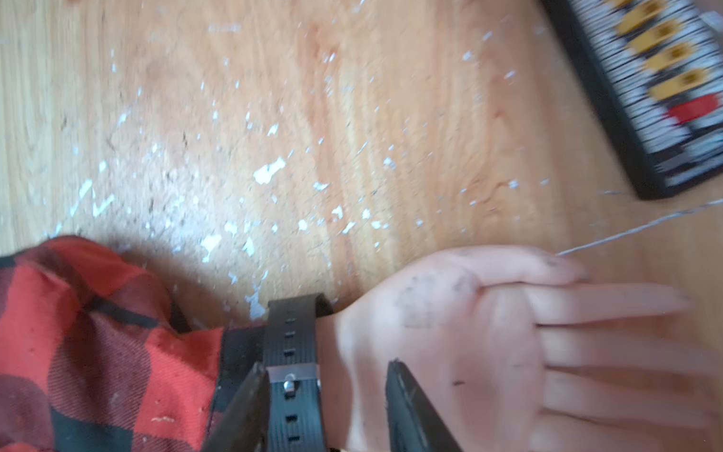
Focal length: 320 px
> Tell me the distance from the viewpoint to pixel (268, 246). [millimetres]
191 mm
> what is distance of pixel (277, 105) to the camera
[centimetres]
19.3 cm
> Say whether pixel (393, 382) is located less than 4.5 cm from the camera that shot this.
no
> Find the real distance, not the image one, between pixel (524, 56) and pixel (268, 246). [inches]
7.7 in
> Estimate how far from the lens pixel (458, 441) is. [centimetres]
15.7 cm
